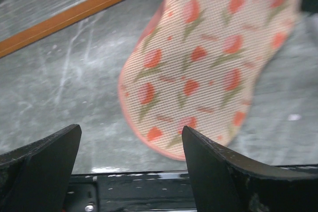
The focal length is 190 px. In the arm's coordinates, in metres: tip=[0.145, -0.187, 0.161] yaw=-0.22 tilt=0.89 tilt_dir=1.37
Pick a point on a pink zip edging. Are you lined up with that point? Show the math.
Pink zip edging: at (128, 118)
Spot straight below the gripper: (135, 120)
Gap right in the image ≈ -0.009 m
Gap up in the image ≈ 0.002 m
Image right, in the arm's axes = (cos(yaw), sin(yaw)) = (cos(-0.22), sin(-0.22)) = (0.976, -0.218)
Image up, in the arm's axes = (-sin(yaw), cos(yaw)) = (0.218, 0.976)
Move = gap right × image right + gap up × image up = -0.009 × (0.976, -0.218) + 0.002 × (0.218, 0.976) = (-0.008, 0.004) m
Goal = tip + move = (0.145, -0.187) + (-0.008, 0.004) = (0.137, -0.183) m
Distance to move = √((-0.008)² + 0.004²) = 0.009 m
Lined up (within 0.02 m)? 0.009 < 0.02, so yes
